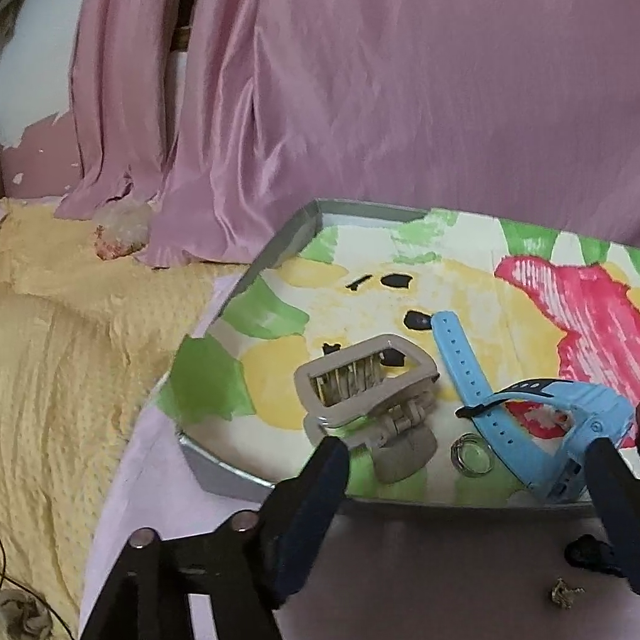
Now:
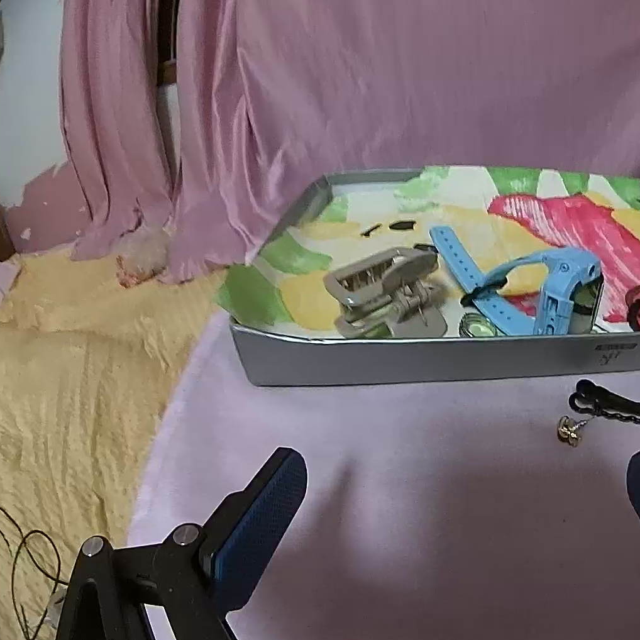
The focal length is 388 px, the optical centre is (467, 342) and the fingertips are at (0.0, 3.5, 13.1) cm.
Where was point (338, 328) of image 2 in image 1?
[307, 430]
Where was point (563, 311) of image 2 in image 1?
[580, 477]
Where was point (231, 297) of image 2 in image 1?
[175, 395]
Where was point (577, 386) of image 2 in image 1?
[578, 540]
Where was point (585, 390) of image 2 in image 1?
[587, 545]
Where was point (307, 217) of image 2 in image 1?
[287, 254]
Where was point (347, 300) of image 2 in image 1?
[320, 419]
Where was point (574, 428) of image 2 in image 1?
[569, 593]
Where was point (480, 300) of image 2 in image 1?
[479, 417]
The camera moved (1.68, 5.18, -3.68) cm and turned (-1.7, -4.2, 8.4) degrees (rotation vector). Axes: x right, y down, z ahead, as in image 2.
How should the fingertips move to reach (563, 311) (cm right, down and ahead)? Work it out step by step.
Same point in image 1: (580, 477)
Lens distortion: large, but it has little effect on this depth
Without the rotation = (580, 477) rotated by (1.7, 4.2, -8.4) degrees = (628, 447)
Parallax in y = 447 − 311 = 136 px
Pixels from centre = 447 − 342 = 105 px
Depth = (focal length × move down − pixels from centre × move ahead) / parallax = (388 × 5.18 − 105 × (-3.68)) / 136 = (2009.84 − (-386.4)) / 136 = 2396.24 / 136 = 17.6 cm
Right of the camera ≈ 4.5 cm
Down from the camera ≈ -1.5 cm
From the fingertips = (right, down, depth) − fingertips = (4.5, -1.5, 17.6) − (0.0, 3.5, 13.1) = (4.5, -5.0, 4.5) cm
If I closed now, would that point be between the fingertips? no
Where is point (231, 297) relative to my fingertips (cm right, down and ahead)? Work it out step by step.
Same point in image 1: (175, 395)
Lens distortion: too large to triangulate
Estimated depth ≈ 15.4 cm
Right of the camera ≈ -10.9 cm
Down from the camera ≈ -2.1 cm
From the fingertips = (right, down, depth) − fingertips = (-10.9, -2.1, 15.4) − (0.0, 3.5, 13.1) = (-10.9, -5.6, 2.3) cm
If I closed now, would that point be between the fingertips? no
